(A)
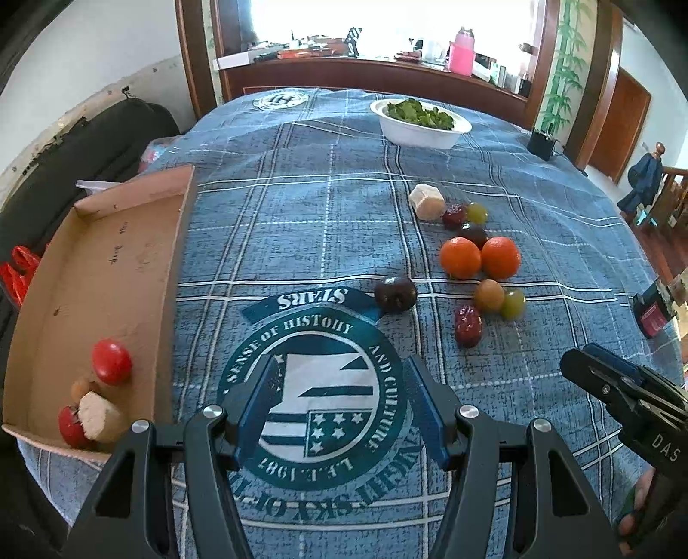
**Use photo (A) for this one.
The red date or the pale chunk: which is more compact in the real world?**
red date

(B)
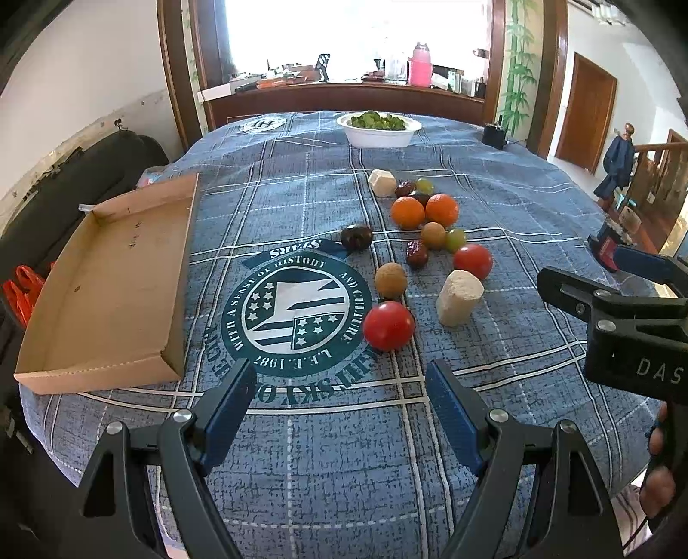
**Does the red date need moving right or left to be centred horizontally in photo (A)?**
left

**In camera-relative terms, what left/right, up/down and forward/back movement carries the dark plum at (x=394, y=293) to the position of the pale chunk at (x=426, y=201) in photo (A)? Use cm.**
4.4 to the right / 8.4 up / 5.4 forward

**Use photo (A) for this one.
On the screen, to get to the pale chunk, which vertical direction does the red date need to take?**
up

